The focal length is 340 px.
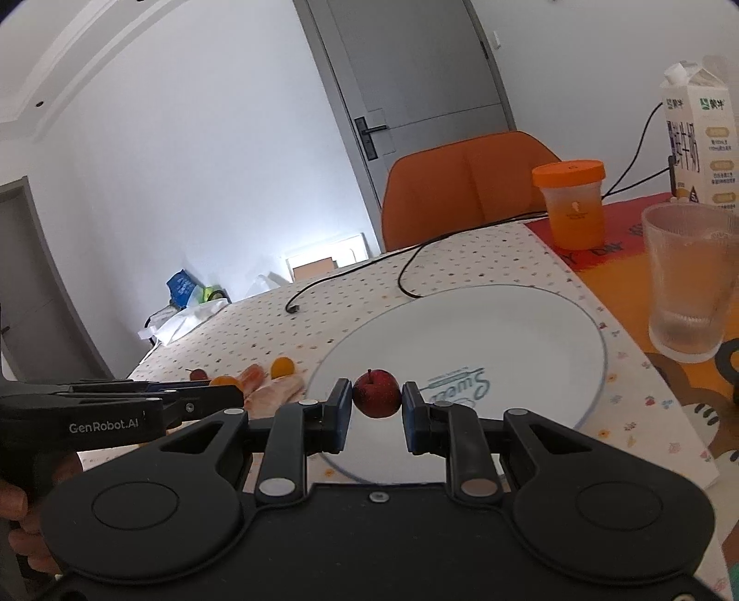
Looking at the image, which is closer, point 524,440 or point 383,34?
point 524,440

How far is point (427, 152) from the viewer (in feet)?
2.582

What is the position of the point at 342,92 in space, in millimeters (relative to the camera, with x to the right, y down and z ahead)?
(-189, -1079, 1504)

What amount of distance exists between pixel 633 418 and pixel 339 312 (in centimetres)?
36.1

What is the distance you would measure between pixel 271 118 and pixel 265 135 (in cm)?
9.8

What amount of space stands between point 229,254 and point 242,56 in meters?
1.180

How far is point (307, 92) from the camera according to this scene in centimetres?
151.8

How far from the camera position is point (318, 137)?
5.335 feet

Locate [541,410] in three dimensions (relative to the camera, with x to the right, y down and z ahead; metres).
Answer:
(0.098, 0.064, 0.186)

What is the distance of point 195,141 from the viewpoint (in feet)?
5.310

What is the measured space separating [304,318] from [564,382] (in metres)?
0.359

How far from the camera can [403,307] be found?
0.314m

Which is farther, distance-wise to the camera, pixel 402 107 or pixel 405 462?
pixel 402 107

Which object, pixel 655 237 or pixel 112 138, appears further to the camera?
pixel 112 138

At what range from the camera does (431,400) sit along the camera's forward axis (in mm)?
241

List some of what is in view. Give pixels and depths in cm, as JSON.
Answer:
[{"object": "small red apple", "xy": [377, 393], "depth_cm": 12.3}, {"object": "plate", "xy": [508, 323], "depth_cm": 26.9}]

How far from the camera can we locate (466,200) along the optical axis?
774mm

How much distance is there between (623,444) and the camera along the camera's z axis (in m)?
0.149
